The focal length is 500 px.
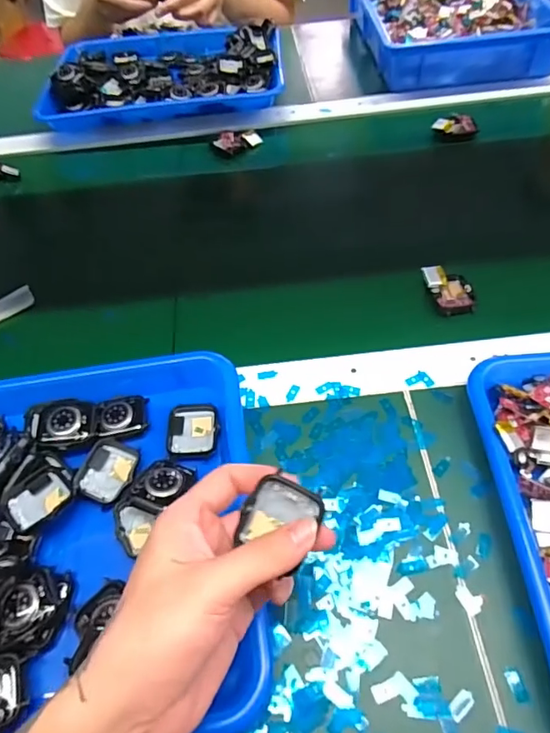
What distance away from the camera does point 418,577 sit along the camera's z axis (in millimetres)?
318

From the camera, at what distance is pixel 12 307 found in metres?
0.478

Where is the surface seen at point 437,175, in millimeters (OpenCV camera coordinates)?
(336, -395, 1036)

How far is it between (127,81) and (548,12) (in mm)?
579

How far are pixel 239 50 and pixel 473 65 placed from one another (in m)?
0.312

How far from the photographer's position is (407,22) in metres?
0.731

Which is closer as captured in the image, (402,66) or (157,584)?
(157,584)

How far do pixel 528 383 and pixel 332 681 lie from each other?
245 millimetres

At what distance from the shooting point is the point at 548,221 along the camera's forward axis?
1.126 m

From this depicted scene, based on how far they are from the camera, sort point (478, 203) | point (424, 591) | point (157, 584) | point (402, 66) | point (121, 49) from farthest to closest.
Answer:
point (478, 203)
point (121, 49)
point (402, 66)
point (424, 591)
point (157, 584)

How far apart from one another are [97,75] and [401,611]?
0.729 meters

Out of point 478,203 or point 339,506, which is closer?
point 339,506

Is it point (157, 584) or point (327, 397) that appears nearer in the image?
point (157, 584)

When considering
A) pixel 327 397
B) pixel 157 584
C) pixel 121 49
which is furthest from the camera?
pixel 121 49

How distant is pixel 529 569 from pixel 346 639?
11.6 cm

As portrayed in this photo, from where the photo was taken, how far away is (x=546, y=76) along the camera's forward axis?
2.181 ft

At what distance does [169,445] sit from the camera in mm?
372

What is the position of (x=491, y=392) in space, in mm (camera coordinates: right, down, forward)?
(161, 20, 374)

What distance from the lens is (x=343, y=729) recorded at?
27.6 cm

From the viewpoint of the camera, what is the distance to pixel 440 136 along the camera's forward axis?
2.042 feet

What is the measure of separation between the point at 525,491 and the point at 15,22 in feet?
6.665

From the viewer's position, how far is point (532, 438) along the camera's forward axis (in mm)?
345

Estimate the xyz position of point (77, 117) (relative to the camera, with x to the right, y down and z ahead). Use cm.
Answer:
(-25.3, -31.8, 64.1)
